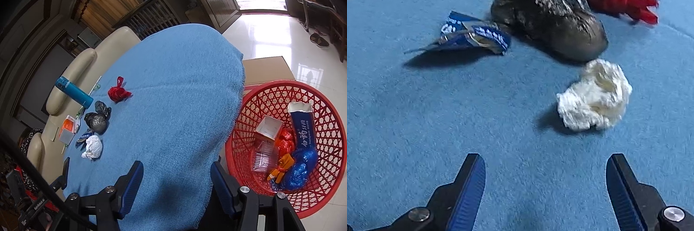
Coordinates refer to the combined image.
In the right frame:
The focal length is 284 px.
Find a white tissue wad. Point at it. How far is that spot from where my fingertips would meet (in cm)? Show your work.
Where the fingertips would meet: at (543, 161), depth: about 13.1 cm
White tissue wad: at (595, 101), depth: about 20.7 cm
Forward = object depth - fingertip depth = 20.7 - 13.1 = 7.6 cm
Right of the fingertips: about 3.9 cm
Down from the fingertips: about -2.5 cm
Distance = sqrt(forward^2 + right^2 + down^2) = sqrt(7.6^2 + 3.9^2 + (-2.5)^2) = 8.9 cm
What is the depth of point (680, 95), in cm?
26.6
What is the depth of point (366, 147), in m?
0.187
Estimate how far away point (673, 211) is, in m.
0.074
